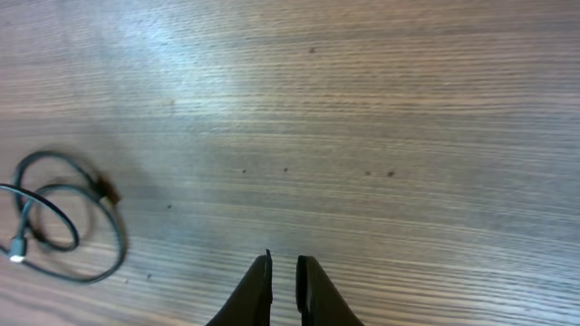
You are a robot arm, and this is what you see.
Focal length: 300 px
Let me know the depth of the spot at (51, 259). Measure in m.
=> The spot at (51, 259) has a depth from the camera of 0.341 meters.
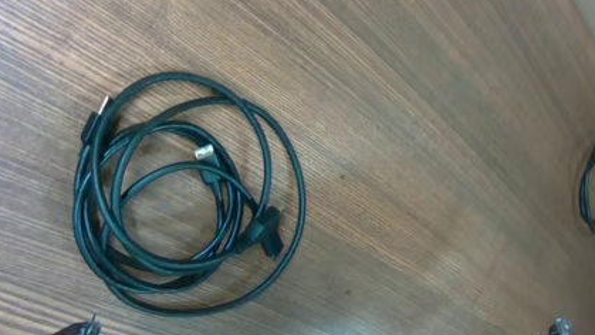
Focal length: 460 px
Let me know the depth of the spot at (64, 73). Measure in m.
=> The spot at (64, 73) has a depth from the camera of 0.285 meters.
